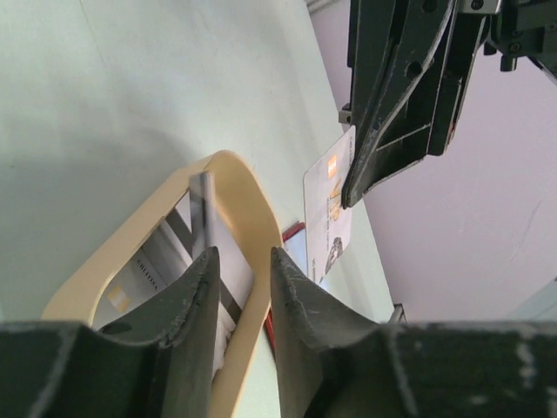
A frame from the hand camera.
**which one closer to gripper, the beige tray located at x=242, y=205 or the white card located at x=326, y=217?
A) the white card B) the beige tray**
A) the white card

